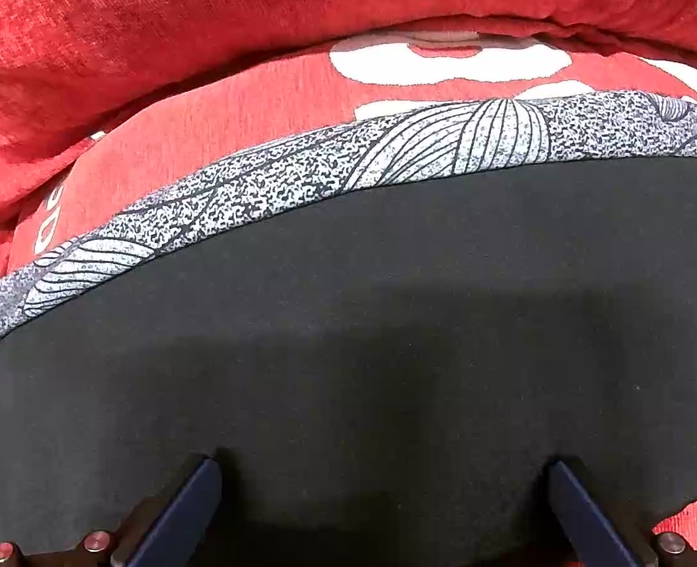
gray-and-white leaf-patterned strip (x, y):
(442,145)
